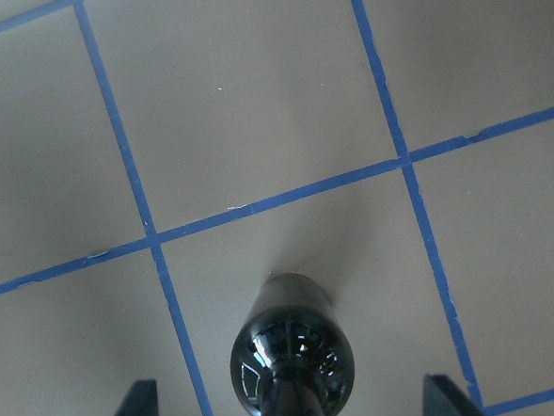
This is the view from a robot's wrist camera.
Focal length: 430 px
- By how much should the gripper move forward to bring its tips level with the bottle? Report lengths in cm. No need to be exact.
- 7 cm
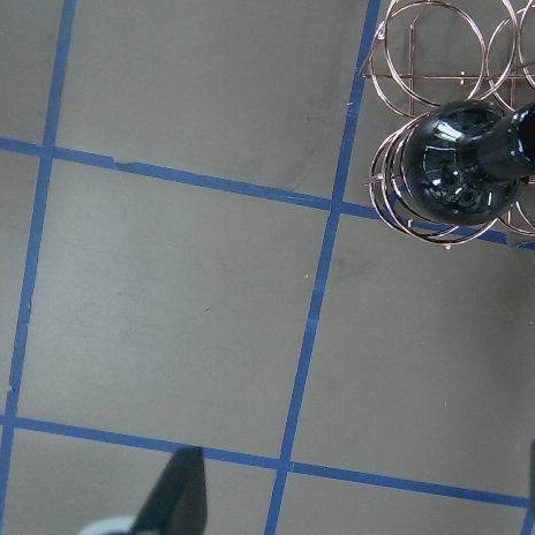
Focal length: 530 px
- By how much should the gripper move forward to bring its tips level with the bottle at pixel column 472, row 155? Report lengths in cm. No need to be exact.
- 12 cm
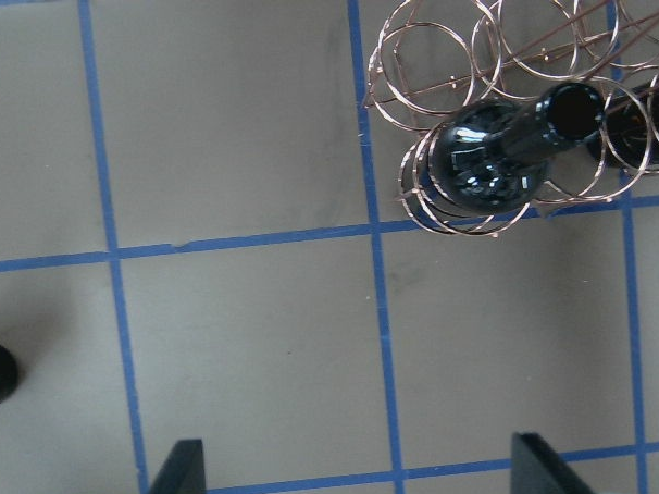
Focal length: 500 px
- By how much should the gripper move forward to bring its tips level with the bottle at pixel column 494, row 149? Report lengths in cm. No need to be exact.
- 13 cm
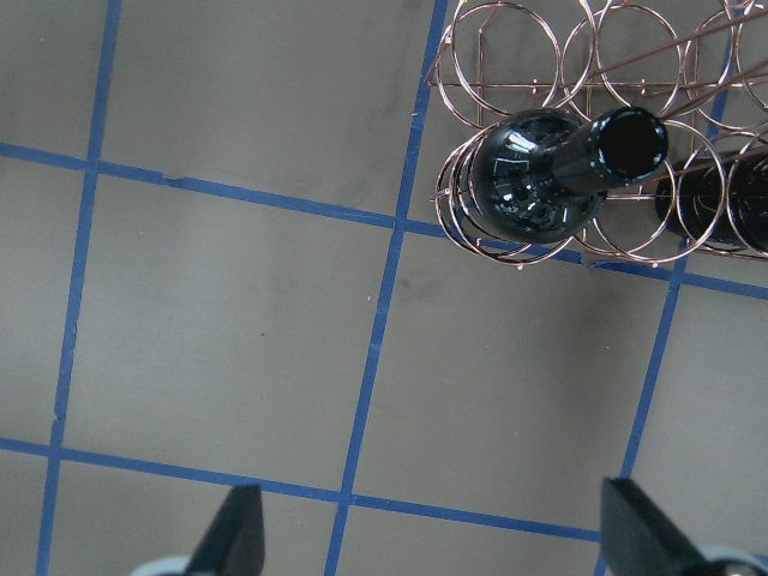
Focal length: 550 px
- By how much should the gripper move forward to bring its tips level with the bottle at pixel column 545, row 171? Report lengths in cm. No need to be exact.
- 11 cm
